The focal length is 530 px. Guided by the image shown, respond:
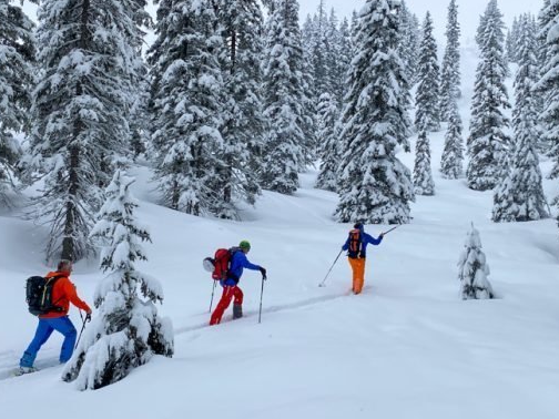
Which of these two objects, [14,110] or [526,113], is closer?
[14,110]

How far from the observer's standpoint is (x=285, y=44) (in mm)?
41407

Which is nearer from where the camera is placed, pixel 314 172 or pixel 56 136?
pixel 56 136

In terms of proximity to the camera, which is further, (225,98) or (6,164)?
(225,98)

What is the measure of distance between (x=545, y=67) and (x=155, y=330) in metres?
23.4

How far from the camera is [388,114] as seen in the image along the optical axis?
28706mm

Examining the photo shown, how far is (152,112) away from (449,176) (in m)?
47.7

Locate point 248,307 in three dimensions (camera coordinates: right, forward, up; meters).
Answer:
(-0.74, 12.99, -2.38)

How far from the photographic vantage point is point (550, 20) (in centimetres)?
1749

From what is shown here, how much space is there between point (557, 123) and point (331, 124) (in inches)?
1363

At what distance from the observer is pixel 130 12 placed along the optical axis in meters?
20.2

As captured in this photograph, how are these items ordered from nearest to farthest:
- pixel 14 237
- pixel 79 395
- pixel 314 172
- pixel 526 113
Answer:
pixel 79 395 → pixel 14 237 → pixel 526 113 → pixel 314 172

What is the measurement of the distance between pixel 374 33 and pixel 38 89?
1823 centimetres

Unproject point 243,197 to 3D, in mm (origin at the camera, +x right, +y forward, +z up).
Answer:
(-1978, 29203, 666)

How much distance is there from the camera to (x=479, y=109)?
2093 inches

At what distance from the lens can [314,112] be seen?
6072cm

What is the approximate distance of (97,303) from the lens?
7009 mm

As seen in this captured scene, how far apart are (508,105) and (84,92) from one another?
4347cm

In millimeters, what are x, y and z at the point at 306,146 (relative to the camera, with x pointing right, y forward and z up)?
(2953, 56868, 6812)

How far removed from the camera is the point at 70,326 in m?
8.84

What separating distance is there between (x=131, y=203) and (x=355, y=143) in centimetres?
2309

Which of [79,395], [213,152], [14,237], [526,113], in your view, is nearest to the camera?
[79,395]

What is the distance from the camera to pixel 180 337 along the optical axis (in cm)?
988
